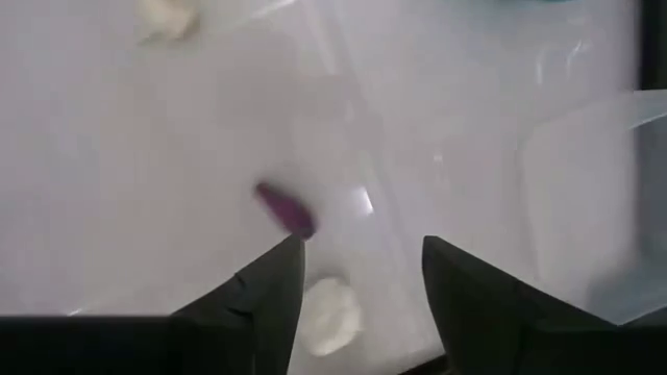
the eggplant located at (286, 208) how wide
about 0.8 inches
What's the end-to-end length of the eggplant located at (286, 208)?
about 2.2 inches
